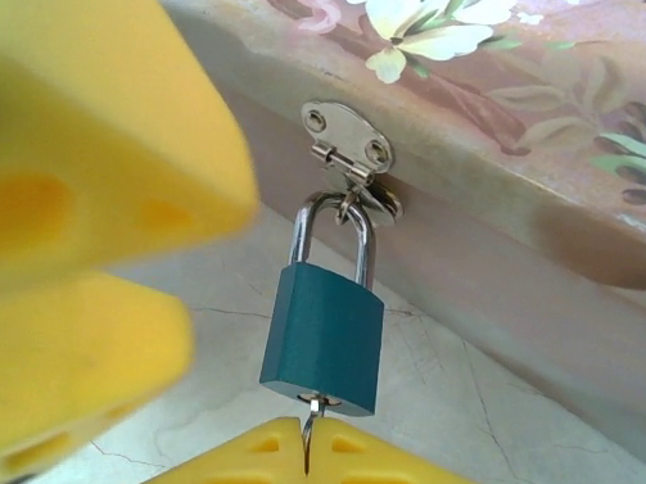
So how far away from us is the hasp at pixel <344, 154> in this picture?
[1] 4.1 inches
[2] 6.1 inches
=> [1]
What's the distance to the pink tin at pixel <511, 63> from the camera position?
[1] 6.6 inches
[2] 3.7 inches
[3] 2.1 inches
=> [2]
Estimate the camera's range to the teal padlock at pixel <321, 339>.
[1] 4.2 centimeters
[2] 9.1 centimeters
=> [2]
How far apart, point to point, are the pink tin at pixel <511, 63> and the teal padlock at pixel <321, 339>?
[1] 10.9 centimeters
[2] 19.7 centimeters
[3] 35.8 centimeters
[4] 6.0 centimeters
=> [4]
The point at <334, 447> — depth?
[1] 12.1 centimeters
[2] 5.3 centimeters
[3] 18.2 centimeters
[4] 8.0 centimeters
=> [4]
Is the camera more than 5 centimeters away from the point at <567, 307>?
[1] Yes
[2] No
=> [1]
